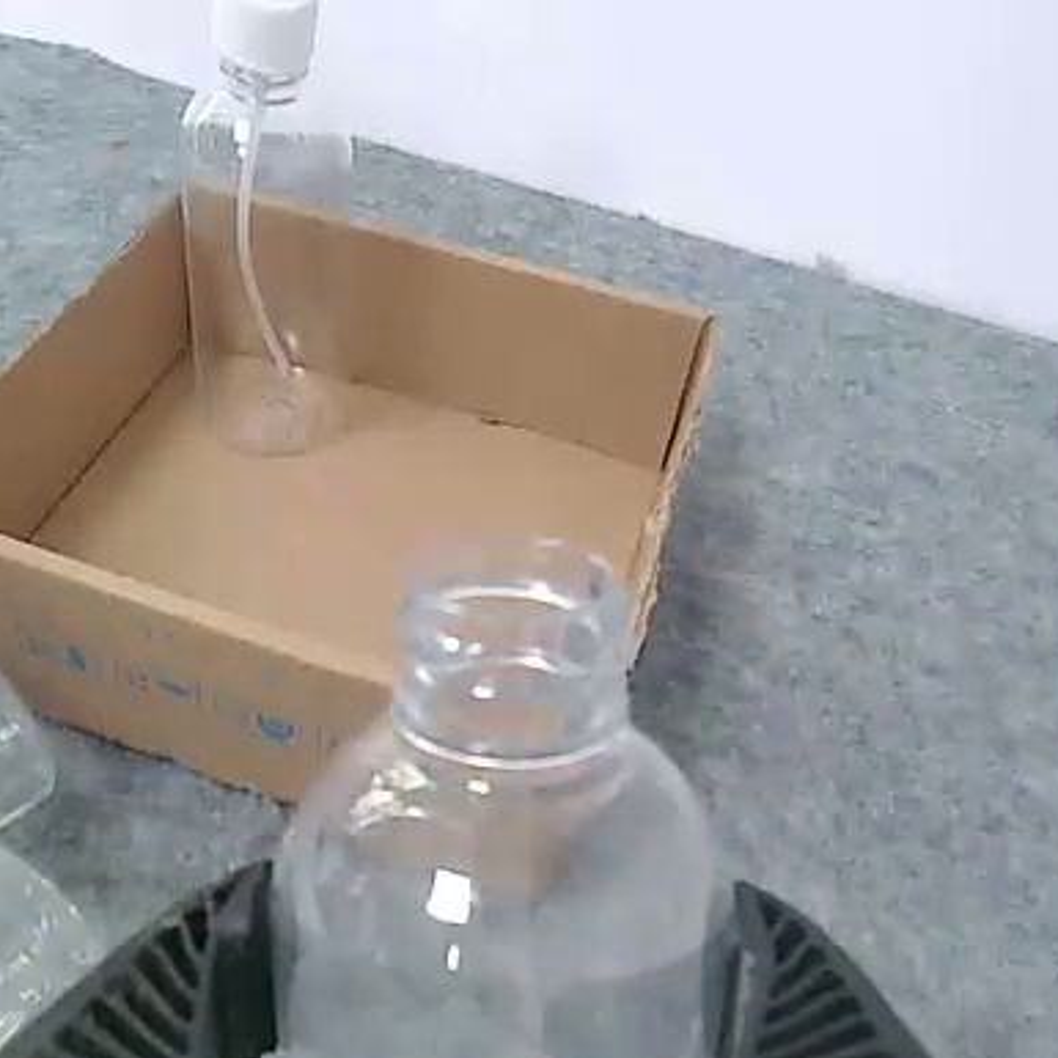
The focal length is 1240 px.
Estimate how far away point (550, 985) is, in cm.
11.4
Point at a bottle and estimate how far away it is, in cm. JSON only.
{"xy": [501, 899], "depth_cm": 11.5}
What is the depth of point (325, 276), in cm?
33.6
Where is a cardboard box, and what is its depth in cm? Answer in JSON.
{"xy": [122, 592], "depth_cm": 25.2}
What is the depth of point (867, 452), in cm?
36.6
